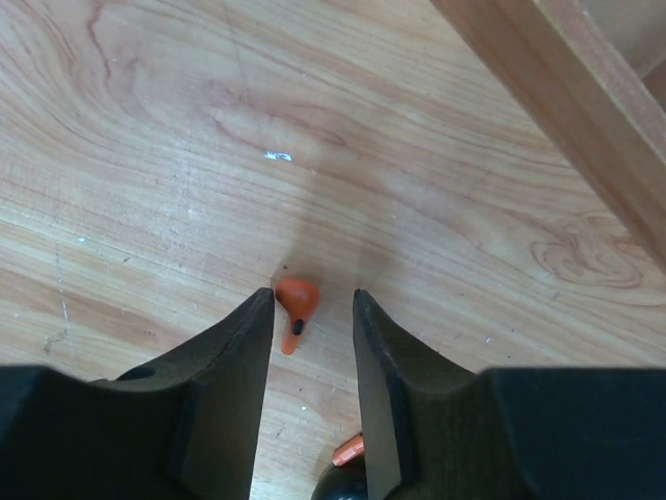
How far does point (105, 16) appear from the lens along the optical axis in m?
0.127

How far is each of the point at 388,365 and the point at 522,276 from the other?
0.097 m

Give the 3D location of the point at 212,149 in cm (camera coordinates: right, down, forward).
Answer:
(-4.1, -3.4, 14.0)

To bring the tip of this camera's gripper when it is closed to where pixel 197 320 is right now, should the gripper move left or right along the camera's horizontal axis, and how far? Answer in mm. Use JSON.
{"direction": "left", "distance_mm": 46}

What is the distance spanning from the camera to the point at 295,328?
158 millimetres

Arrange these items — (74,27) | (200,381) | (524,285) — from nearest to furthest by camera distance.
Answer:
1. (200,381)
2. (74,27)
3. (524,285)

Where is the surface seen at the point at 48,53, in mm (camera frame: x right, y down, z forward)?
(-92, -63, 130)

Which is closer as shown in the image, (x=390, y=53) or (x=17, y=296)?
(x=390, y=53)

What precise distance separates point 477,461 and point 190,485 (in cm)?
5.3

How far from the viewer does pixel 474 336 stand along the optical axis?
0.162 meters

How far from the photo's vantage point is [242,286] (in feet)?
0.510

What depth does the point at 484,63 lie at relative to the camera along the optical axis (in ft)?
0.426

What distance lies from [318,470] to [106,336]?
0.110 metres

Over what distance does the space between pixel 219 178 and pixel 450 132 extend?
0.082m

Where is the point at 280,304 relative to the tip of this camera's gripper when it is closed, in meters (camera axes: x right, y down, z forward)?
(-0.013, 0.003, 0.009)

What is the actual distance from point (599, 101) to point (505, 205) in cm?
5.6

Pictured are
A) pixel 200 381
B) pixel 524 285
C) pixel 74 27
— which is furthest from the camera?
pixel 524 285

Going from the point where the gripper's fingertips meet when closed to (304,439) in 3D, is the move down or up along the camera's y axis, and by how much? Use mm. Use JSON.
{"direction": "down", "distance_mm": 65}

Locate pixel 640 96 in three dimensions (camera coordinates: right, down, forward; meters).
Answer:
(0.068, -0.033, 0.088)

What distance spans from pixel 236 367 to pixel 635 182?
11.8 centimetres

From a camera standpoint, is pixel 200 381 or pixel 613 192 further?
pixel 613 192

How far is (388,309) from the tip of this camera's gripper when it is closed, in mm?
31

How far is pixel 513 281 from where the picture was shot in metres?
0.155

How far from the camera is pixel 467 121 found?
136 millimetres

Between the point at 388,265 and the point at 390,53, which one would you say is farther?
the point at 388,265

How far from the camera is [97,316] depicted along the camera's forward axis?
0.160 m

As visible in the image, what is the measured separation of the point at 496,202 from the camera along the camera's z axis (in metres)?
0.145
